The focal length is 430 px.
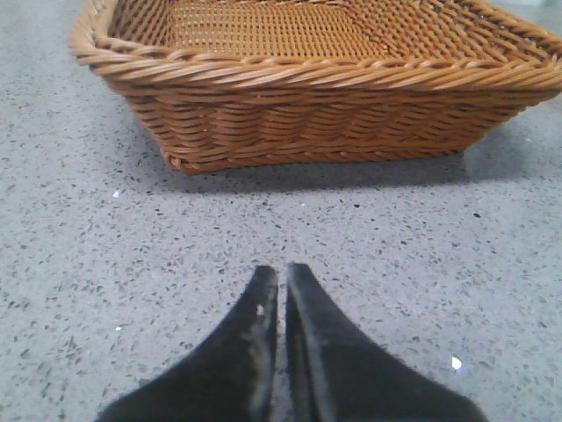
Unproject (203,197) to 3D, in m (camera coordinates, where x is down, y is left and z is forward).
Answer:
(0.002, 0.037, 0.202)

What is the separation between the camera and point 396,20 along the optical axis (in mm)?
352

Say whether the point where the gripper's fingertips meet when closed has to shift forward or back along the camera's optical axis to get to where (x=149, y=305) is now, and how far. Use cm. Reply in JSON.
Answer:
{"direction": "forward", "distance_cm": 3.6}

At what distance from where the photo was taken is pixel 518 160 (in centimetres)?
25.8

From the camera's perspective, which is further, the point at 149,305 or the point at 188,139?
the point at 188,139

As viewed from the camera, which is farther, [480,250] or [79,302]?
[480,250]

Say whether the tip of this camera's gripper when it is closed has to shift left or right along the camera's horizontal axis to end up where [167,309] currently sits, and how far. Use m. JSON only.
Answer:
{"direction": "left", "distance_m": 0.039}

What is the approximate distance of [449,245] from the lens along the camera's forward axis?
0.192 metres

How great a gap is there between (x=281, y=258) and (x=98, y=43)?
10.8 centimetres

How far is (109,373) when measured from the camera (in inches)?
5.19

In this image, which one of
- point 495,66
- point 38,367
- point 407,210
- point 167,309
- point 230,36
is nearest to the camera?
point 38,367

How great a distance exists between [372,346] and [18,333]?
121 mm

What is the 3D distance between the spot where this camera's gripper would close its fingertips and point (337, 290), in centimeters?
5.4

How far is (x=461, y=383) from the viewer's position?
140 mm

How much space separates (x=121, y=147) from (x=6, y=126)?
6.4 cm

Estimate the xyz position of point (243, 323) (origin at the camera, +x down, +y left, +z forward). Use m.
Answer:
(0.024, 0.007, 0.080)

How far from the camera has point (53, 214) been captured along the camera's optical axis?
18.4 cm

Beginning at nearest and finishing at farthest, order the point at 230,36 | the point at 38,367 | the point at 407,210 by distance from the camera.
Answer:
the point at 38,367 < the point at 407,210 < the point at 230,36

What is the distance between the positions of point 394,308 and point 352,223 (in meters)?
0.047

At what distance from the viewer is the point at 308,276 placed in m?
0.104

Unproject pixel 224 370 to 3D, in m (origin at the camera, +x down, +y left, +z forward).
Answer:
(0.026, 0.008, 0.063)

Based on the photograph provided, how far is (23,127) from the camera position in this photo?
23.5 centimetres

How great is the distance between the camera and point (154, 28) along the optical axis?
0.293 meters

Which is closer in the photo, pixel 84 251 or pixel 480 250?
pixel 84 251

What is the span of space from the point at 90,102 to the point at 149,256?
0.453ft

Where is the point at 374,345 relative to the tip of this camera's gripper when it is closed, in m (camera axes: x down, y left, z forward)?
(-0.007, -0.016, -0.042)

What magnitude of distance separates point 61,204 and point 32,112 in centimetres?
8.9
